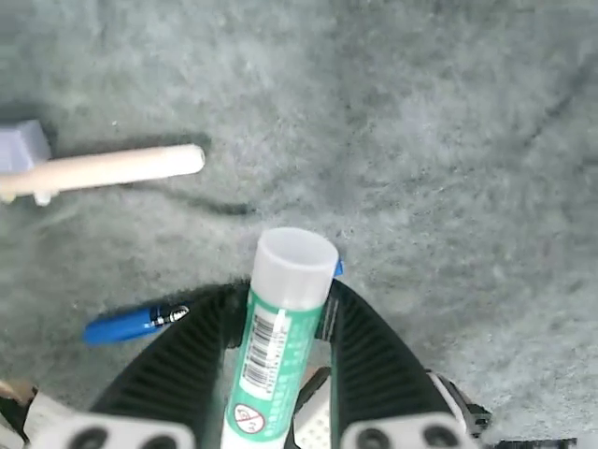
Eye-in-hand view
Input: Which is the more faraway one, the point at (x=374, y=237) or the point at (x=572, y=400)? Reply in plain English.
Output: When the point at (x=374, y=237) and the point at (x=572, y=400) are compared by camera distance, the farther is the point at (x=572, y=400).
Input: Which is the more faraway one, the point at (x=485, y=137) or the point at (x=44, y=14)? Reply in plain English.
Output: When the point at (x=485, y=137) and the point at (x=44, y=14) are compared by camera distance, the farther is the point at (x=485, y=137).
Input: Which is the more faraway one, the point at (x=298, y=17) or the point at (x=541, y=182)? Reply in plain English.
Output: When the point at (x=298, y=17) and the point at (x=541, y=182) are compared by camera distance, the farther is the point at (x=541, y=182).
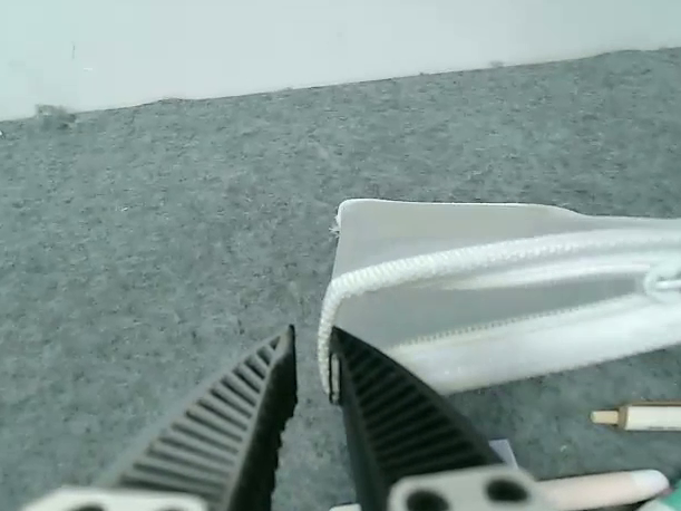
Input: Which is the more faraway one, the point at (x=195, y=377) or the point at (x=489, y=126)? Reply in plain English.
Output: When the point at (x=195, y=377) and the point at (x=489, y=126) are compared by camera distance, the farther is the point at (x=489, y=126).
Input: Which is the more faraway one, the point at (x=508, y=153) or the point at (x=153, y=263)? Reply in plain English.
Output: When the point at (x=508, y=153) and the point at (x=153, y=263) are compared by camera distance, the farther is the point at (x=508, y=153).
Input: Which is the more faraway one, the point at (x=31, y=158) or the point at (x=154, y=495)? Reply in plain English.
Output: When the point at (x=31, y=158) and the point at (x=154, y=495) are compared by camera distance, the farther is the point at (x=31, y=158).
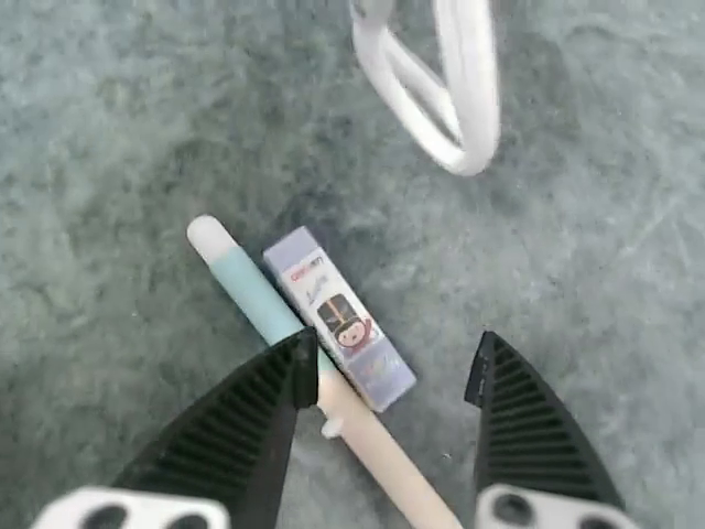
Input: Which is the more faraway one, the point at (x=605, y=97) or the point at (x=213, y=312)? Reply in plain English.
Output: When the point at (x=605, y=97) and the point at (x=213, y=312) are compared by camera distance, the farther is the point at (x=605, y=97).
